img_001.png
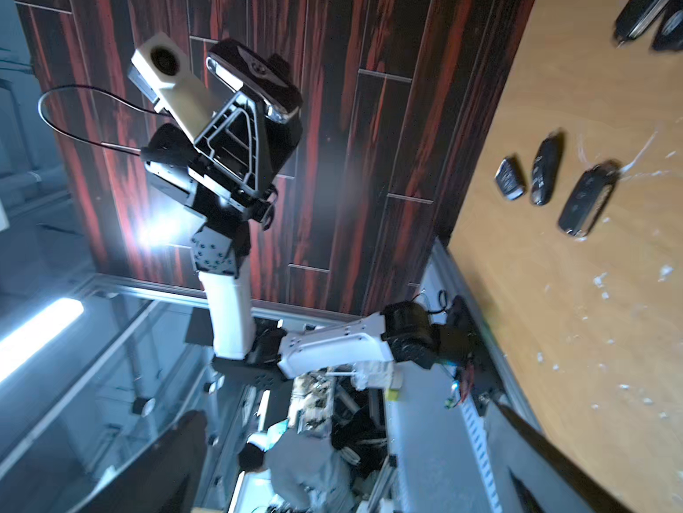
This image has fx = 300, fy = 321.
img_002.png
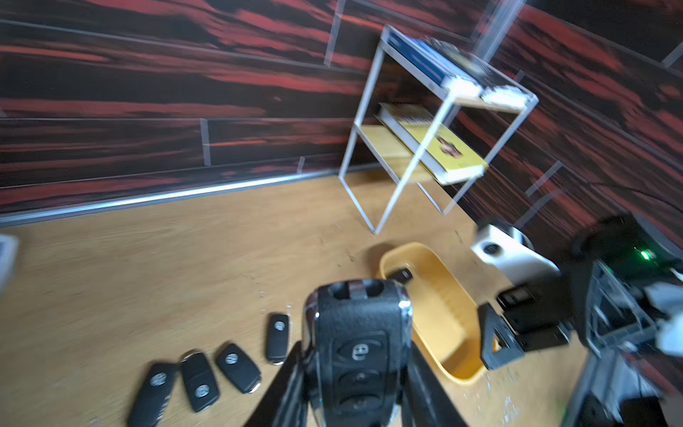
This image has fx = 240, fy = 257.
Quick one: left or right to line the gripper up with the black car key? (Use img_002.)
left
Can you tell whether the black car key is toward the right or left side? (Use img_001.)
right
